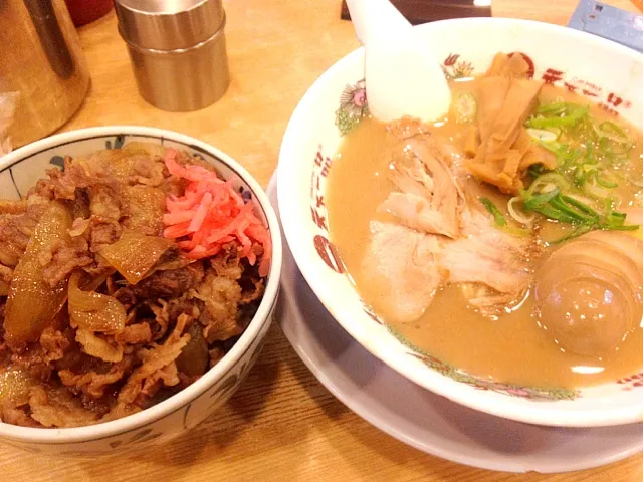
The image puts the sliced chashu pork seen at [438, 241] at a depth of 381 mm.
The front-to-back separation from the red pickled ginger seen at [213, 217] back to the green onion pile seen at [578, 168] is 66 mm.
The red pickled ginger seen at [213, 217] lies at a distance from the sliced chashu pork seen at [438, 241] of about 107 mm.
